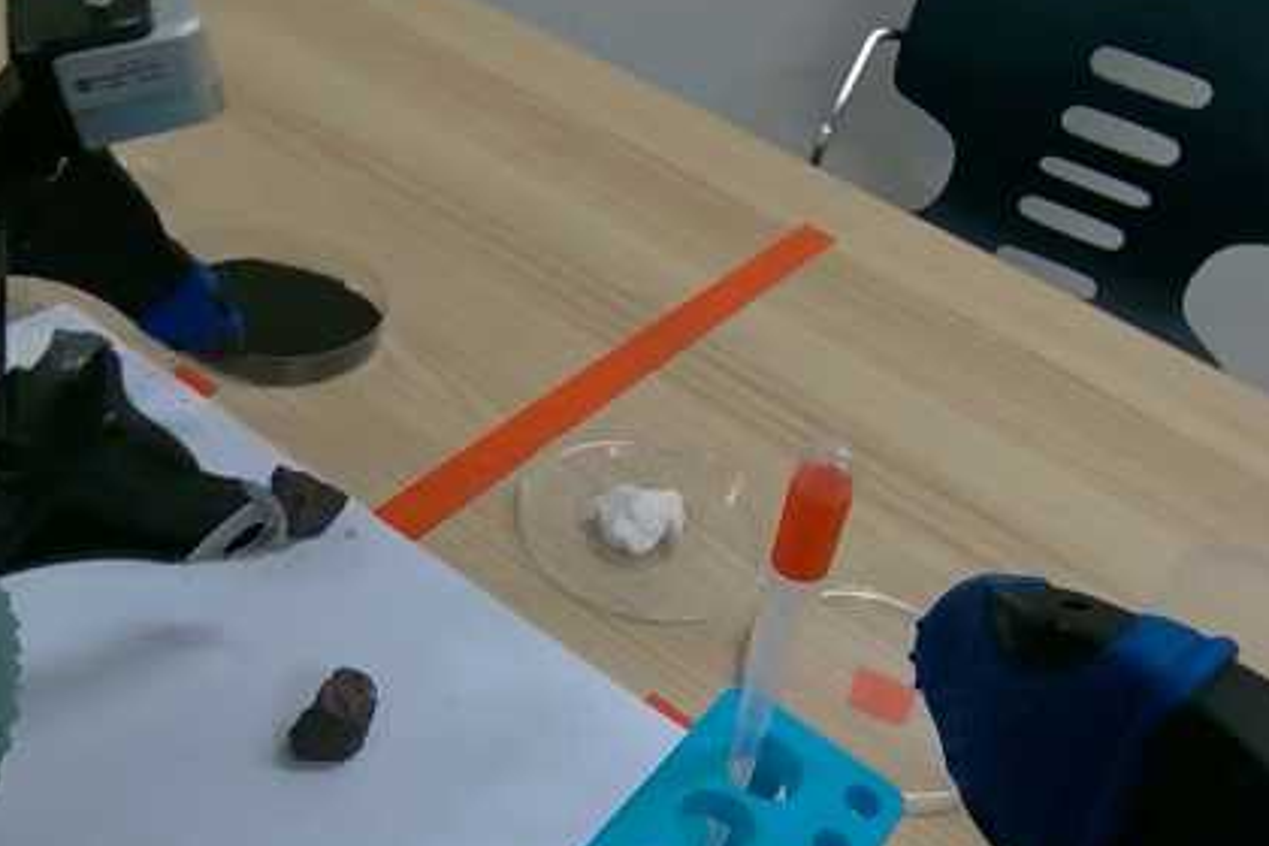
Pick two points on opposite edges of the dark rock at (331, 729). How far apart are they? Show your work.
Actual size: about 3.0 cm
Edge pixels: (305, 764), (369, 680)
Size in pixels = sqrt((369 - 305)^2 + (764 - 680)^2) = 106 px
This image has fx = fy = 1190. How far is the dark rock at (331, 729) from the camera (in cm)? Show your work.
Distance = focal length * actual size / size in pixels = 1190 * 3.0 / 106 = 33.7 cm
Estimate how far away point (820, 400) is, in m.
0.506
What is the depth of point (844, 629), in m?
0.414
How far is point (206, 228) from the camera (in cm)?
50.4
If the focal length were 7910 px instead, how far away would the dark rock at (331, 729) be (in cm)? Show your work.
Distance = focal length * actual size / size in pixels = 7910 * 3.0 / 106 = 223.9 cm
